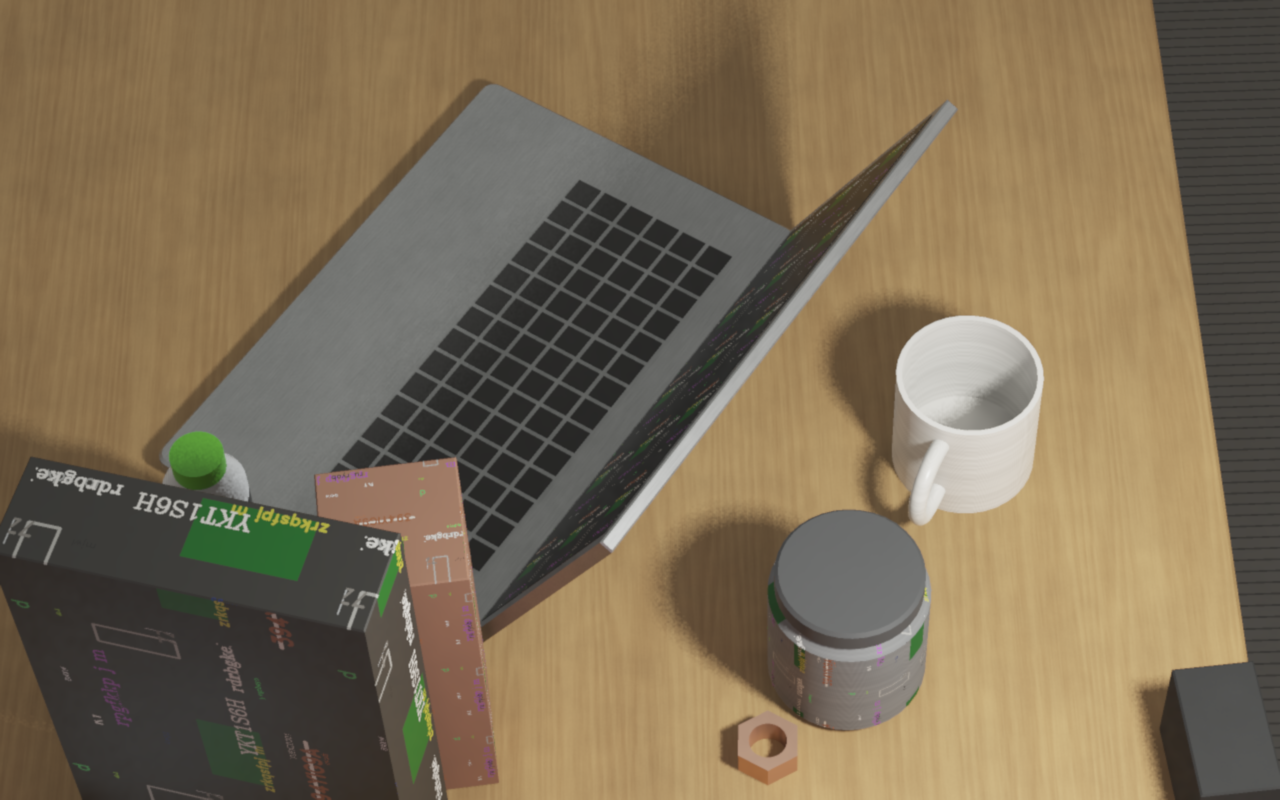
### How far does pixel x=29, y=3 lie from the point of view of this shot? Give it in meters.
2.05

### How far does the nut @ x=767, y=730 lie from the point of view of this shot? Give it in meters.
1.72

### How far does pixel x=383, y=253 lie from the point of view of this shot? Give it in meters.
1.91

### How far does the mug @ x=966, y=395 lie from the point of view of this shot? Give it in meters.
1.85

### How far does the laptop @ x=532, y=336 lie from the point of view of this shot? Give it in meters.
1.87

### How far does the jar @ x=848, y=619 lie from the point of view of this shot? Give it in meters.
1.65

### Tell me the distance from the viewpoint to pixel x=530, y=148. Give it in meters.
1.95

